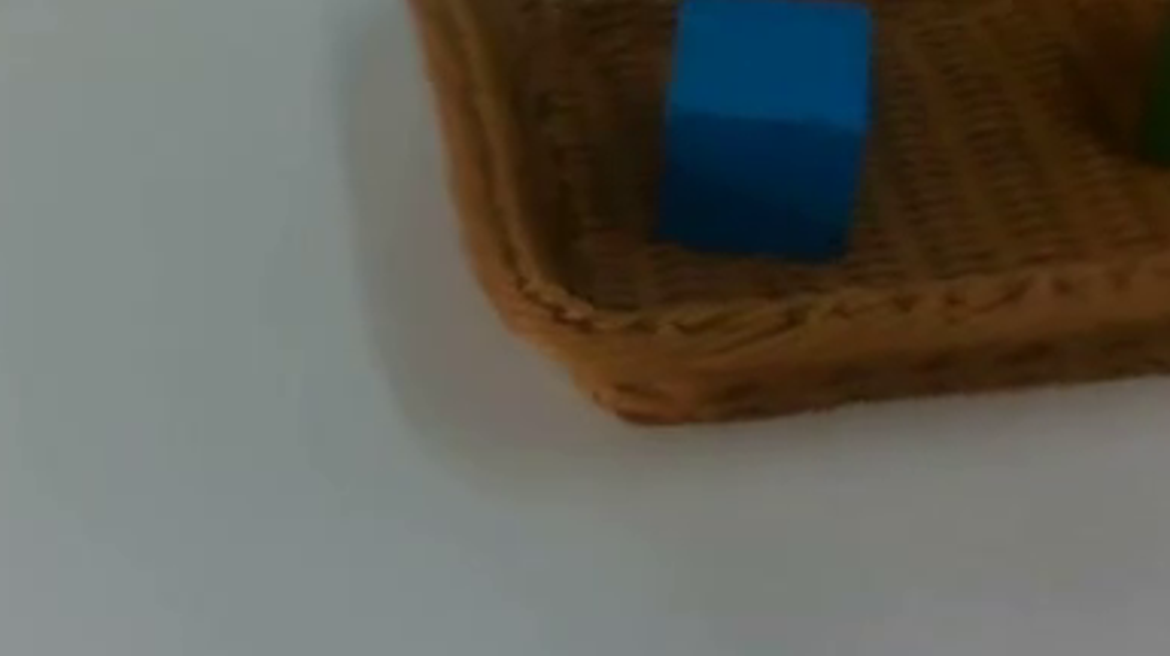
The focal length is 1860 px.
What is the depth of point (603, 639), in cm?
45.1
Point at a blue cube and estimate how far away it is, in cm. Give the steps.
Location: (770, 68)
Edge pixels: (668, 115), (864, 134)
Span in pixels = √((864 − 668)² + (134 − 115)²) = 197 px
Actual span ≈ 4.9 cm
Depth = focal length × actual span ÷ span in pixels = 1860 × 4.9 ÷ 197 = 46.3 cm
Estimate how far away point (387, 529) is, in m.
0.476
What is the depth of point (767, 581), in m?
0.459
